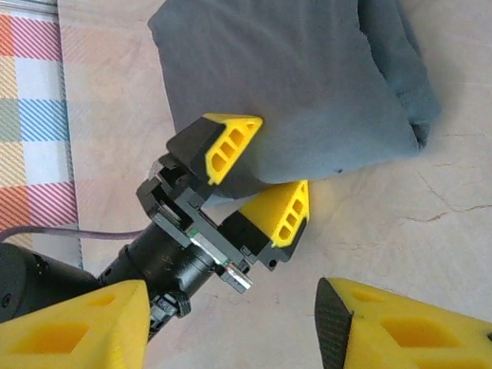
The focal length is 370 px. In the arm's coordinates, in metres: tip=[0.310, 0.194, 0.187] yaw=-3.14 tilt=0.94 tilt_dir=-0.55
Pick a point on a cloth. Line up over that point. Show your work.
Cloth: at (285, 28)
Going straight down, the gripper lands at: (470, 213)
Gap right in the picture: about -0.087 m
Gap up in the picture: about 0.114 m
Picture right, in the arm's axes = (cos(yaw), sin(yaw)) = (cos(-3.14), sin(-3.14)) = (-1.000, -0.002)
Picture up, in the arm's axes = (-sin(yaw), cos(yaw)) = (0.002, -1.000)
Move = gap right * picture right + gap up * picture up = -0.087 * (-1.000, -0.002) + 0.114 * (0.002, -1.000) = (0.087, -0.114) m
New position = tip + move = (0.310, 0.194) + (0.087, -0.114) = (0.397, 0.080) m
Distance to move = sqrt(0.087^2 + (-0.114)^2) = 0.143 m
Lined up to begin with (within 0.02 m)? 0.143 >= 0.02, so no
